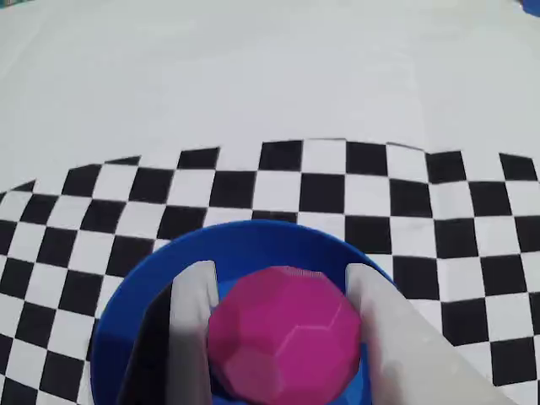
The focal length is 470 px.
How far off is the pink ball near (286, 333) from the spot at pixel (108, 295)? Reply in plain English.
Answer: A string stretched from the spot at pixel (108, 295) to the pink ball near (286, 333) would measure 12.2 centimeters.
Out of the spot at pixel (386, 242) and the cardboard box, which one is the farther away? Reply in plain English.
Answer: I don't see a cardboard box.
How far is the spot at pixel (459, 28) from where the picture was taken? Reply in plain English.
Answer: From where the picture was taken, the spot at pixel (459, 28) is about 29.0 centimeters away.
At what distance from the camera does the spot at pixel (337, 48) appear? Reply in plain English.
Answer: Looking through the camera, the spot at pixel (337, 48) is about 26.9 centimeters away.
